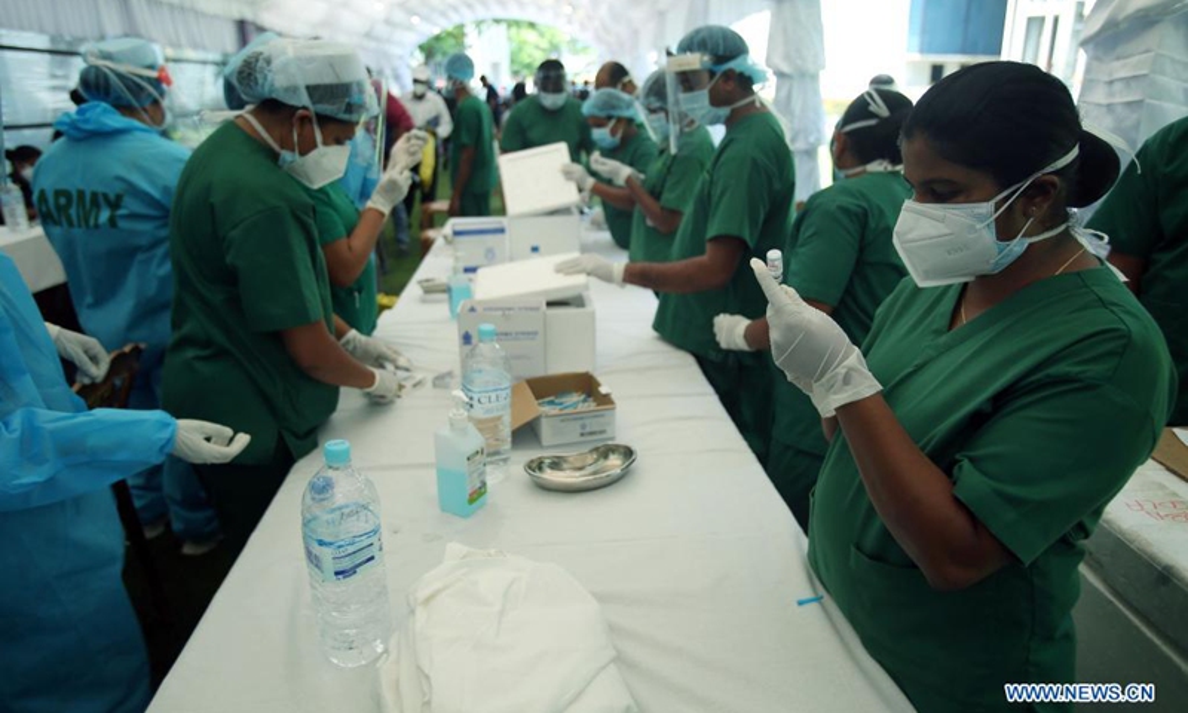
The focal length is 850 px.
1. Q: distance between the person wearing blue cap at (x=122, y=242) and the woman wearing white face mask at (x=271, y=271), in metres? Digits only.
0.97
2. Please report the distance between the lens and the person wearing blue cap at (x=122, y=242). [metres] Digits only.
2.21
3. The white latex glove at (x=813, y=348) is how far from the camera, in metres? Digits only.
1.08
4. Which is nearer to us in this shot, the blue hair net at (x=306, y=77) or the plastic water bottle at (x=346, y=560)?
plastic water bottle
